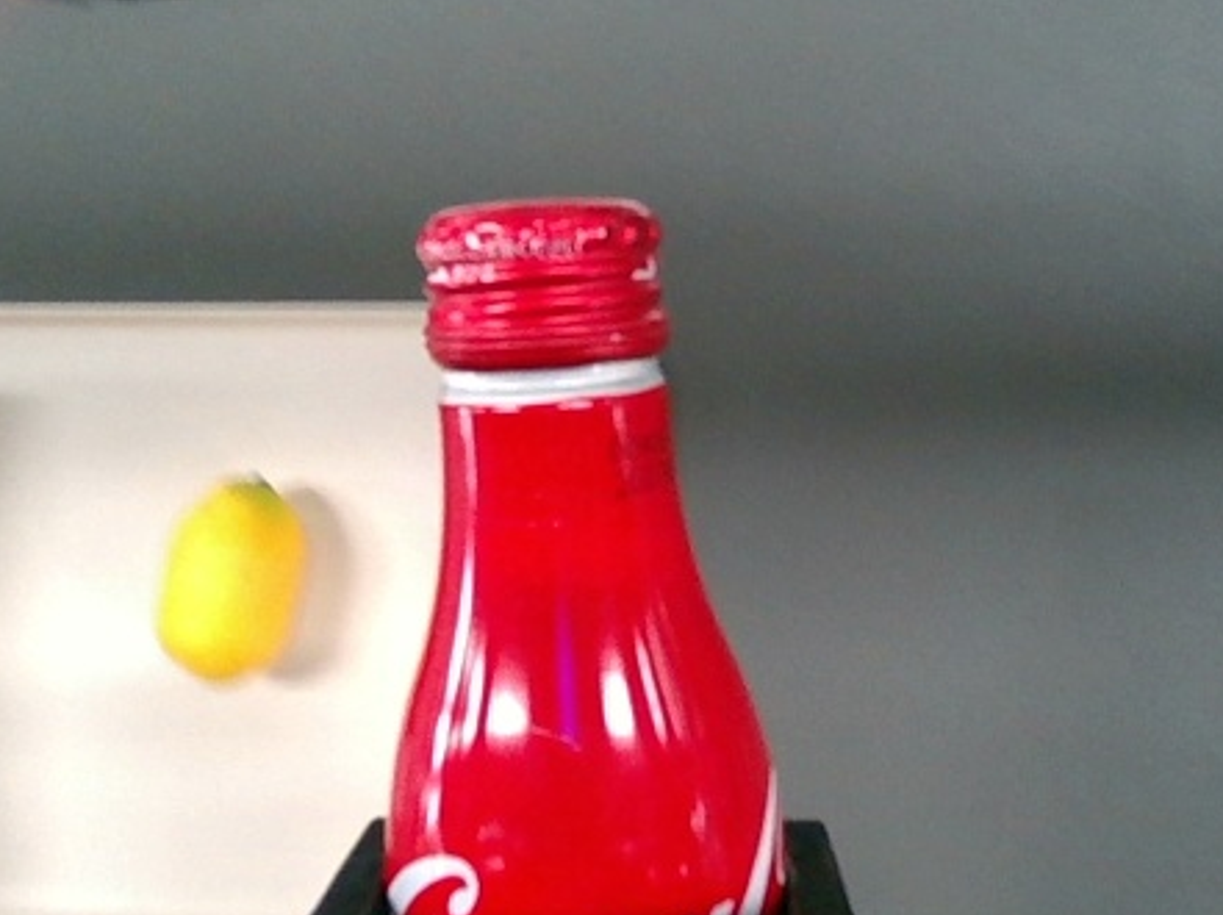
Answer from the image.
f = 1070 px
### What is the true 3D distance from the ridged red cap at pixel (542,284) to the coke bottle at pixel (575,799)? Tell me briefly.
About 55 mm apart.

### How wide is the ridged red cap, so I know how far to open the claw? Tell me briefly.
Looks like 18 mm.

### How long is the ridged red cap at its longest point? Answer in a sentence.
I'd say 25 mm.

